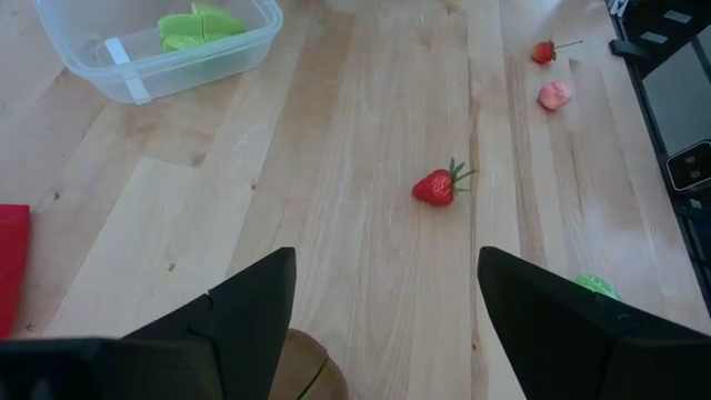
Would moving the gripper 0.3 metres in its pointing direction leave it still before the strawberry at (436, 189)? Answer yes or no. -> No.
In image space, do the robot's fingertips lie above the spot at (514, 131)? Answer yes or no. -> No.
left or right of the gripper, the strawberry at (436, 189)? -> Right.
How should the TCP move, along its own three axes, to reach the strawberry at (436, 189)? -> Right 0.054 metres / down 0.036 metres / forward 0.189 metres.
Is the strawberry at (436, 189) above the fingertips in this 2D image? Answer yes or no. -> Yes.
